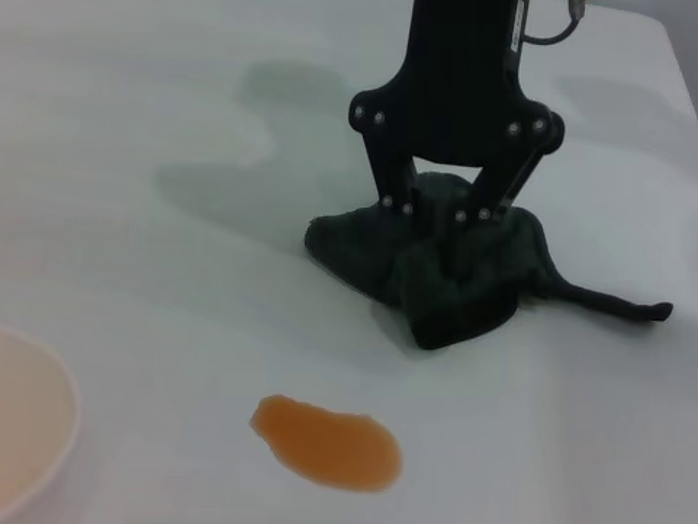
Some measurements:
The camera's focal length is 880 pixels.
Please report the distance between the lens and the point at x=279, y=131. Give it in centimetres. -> Approx. 51.7 cm.
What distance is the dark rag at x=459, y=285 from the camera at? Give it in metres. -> Approx. 0.390 m.
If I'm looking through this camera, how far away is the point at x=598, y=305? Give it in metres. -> Approx. 0.410 m.
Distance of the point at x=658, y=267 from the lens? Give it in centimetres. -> Approx. 45.3 cm.
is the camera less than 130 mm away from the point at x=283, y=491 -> No.
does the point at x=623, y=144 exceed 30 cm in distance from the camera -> Yes.
